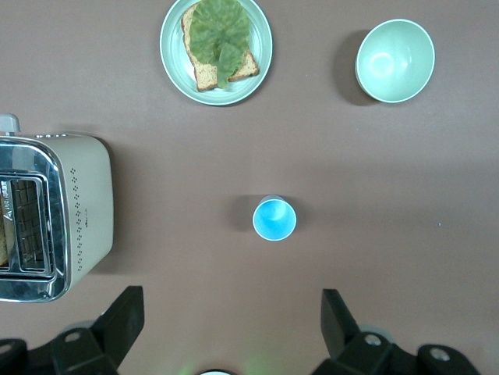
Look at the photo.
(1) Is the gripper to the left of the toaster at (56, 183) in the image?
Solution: no
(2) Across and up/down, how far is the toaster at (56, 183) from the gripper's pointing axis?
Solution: left by 26.7 centimetres / up by 4.9 centimetres
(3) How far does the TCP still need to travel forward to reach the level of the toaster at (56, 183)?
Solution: 26.5 centimetres
